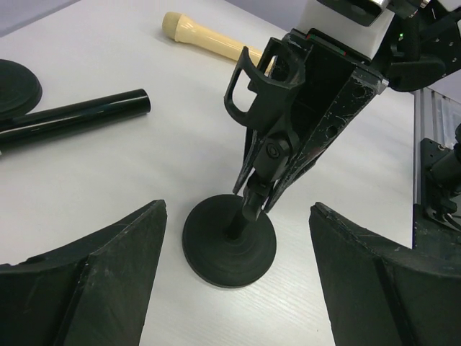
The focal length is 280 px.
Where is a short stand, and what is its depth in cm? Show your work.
Location: (229, 250)
Edge pixels: (189, 216), (268, 268)
Span in the image = sqrt((268 - 189)^2 + (268 - 216)^2) = 95 px
True span: about 11.1 cm
Depth = focal length * true span / span in the image = 280 * 11.1 / 95 = 32.7 cm
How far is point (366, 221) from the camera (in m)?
0.41
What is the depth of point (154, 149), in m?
0.39
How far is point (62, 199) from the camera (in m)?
0.32
